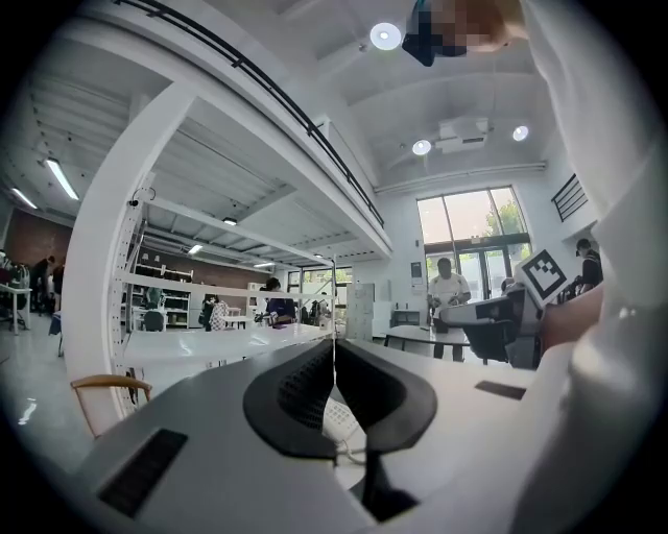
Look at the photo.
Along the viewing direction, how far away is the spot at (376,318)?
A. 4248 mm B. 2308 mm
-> A.
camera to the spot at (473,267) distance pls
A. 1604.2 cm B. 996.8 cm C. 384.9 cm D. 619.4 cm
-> C.
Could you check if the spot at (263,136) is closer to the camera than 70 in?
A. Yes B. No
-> A.
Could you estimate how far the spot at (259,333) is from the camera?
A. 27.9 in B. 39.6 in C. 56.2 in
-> C.
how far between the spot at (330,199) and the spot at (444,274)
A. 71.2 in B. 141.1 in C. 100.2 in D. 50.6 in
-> A.
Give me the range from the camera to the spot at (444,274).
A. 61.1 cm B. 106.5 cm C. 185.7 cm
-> C.
